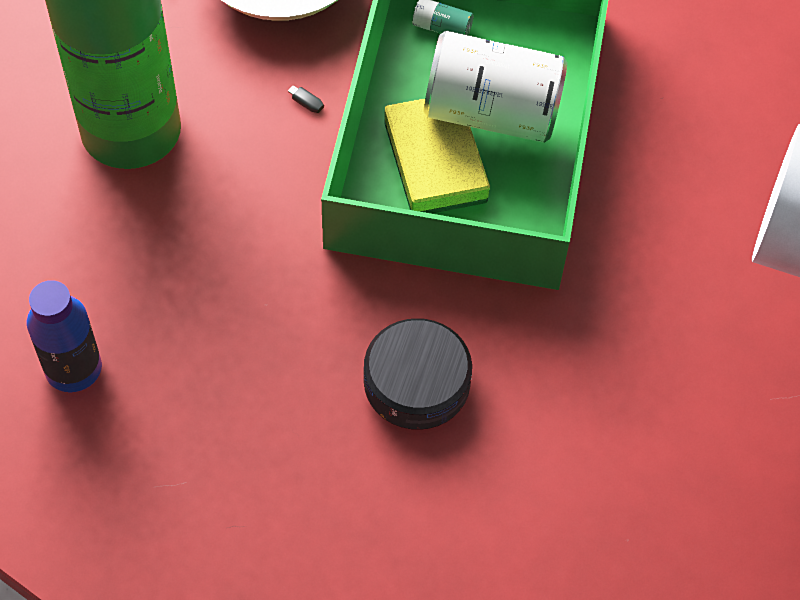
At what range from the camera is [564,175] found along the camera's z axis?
134.7 centimetres

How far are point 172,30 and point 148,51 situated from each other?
0.196 metres

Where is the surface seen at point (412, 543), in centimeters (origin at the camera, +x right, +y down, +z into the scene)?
(0.9, 18.4, 117.8)

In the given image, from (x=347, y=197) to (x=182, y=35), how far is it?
23.4 centimetres

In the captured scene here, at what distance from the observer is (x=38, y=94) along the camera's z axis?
1.381 meters

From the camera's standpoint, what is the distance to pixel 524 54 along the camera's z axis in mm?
1296

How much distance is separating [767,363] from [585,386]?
151mm

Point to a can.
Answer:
(495, 86)

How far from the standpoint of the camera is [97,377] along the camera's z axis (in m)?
1.241

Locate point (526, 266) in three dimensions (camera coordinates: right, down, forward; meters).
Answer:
(0.103, -0.027, 1.270)

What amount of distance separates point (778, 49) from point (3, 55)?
70.4cm

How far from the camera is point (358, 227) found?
126.8cm

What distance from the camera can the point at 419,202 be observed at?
1.303 meters

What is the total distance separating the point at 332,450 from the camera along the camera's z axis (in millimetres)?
1215

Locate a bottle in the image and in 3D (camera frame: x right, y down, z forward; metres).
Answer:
(63,337), at (-0.252, 0.028, 1.166)

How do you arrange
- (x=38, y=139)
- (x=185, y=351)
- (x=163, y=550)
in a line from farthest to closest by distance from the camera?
(x=38, y=139), (x=185, y=351), (x=163, y=550)

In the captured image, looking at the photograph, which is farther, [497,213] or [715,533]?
[497,213]

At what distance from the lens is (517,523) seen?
1188 mm

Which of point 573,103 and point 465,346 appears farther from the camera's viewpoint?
point 573,103
